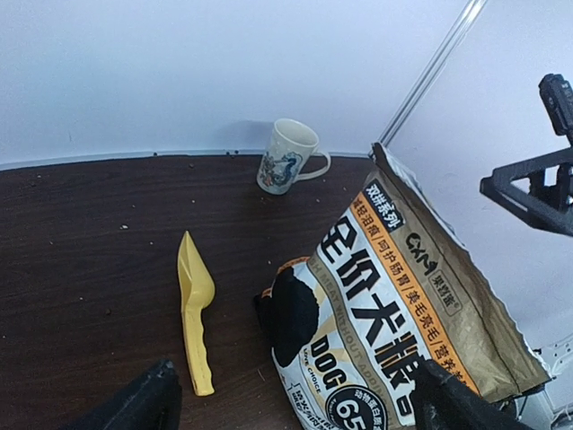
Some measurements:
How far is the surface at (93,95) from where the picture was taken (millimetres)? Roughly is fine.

442

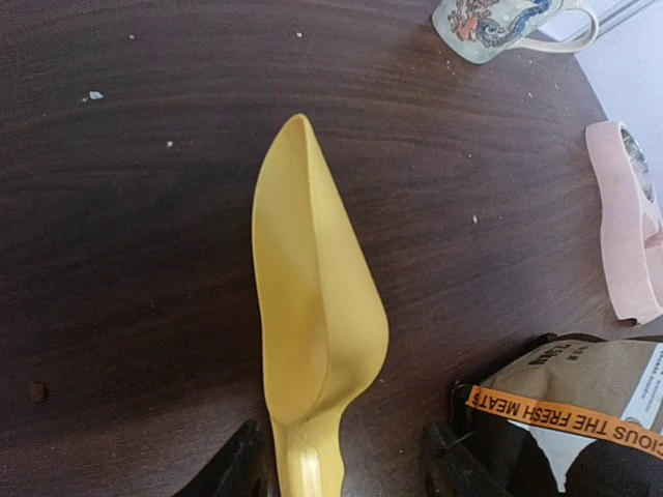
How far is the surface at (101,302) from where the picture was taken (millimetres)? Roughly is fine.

127

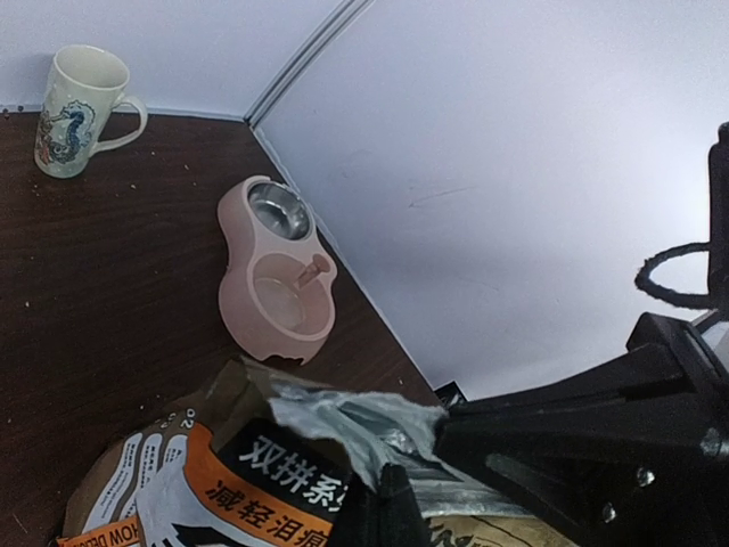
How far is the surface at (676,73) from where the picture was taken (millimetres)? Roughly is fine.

416

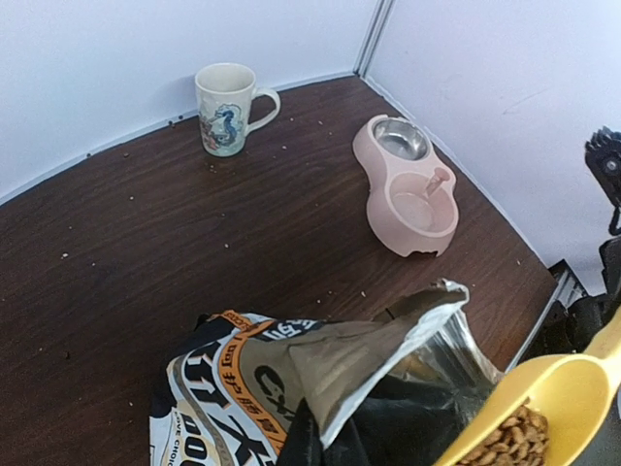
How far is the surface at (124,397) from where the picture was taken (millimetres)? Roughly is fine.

316

